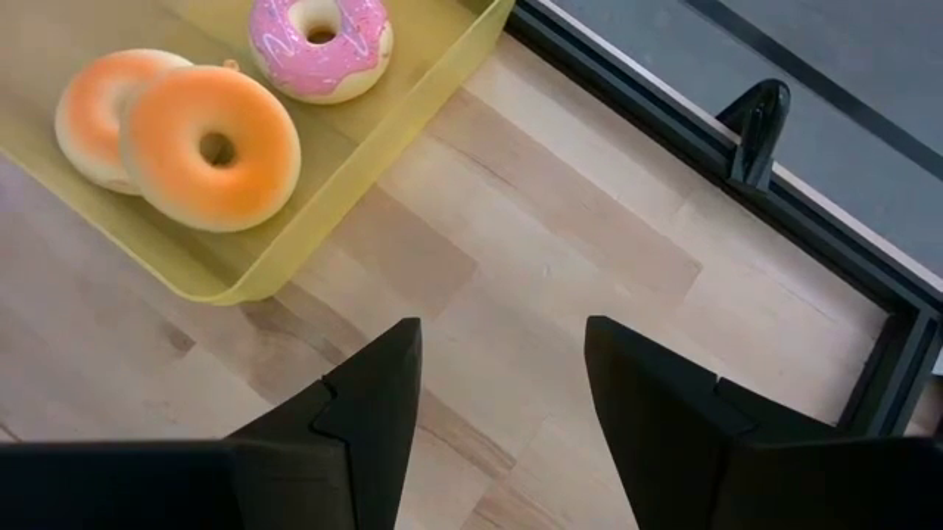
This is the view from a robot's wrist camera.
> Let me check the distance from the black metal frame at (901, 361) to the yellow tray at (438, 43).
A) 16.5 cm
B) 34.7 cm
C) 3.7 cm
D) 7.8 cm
B) 34.7 cm
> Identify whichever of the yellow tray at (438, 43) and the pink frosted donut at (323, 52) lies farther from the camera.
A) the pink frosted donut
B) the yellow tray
B) the yellow tray
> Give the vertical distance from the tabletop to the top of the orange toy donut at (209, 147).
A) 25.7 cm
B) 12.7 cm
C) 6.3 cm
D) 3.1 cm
C) 6.3 cm
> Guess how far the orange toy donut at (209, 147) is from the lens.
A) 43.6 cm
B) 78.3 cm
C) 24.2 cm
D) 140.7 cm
C) 24.2 cm
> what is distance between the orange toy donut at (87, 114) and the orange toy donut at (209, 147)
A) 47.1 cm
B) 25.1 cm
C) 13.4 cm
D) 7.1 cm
D) 7.1 cm
